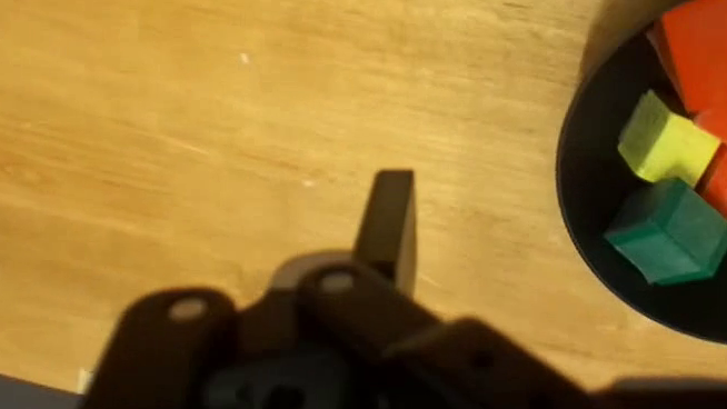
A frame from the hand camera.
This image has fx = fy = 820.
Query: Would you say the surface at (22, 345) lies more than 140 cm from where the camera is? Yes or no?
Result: no
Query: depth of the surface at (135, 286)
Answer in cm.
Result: Looks like 53.8 cm.
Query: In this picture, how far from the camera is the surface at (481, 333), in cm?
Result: It's about 9.5 cm away.
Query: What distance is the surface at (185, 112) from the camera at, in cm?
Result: The surface at (185, 112) sits about 45.6 cm away.
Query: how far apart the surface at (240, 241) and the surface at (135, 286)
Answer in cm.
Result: Straight line: 8.6 cm.
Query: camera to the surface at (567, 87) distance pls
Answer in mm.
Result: Somewhere near 379 mm.
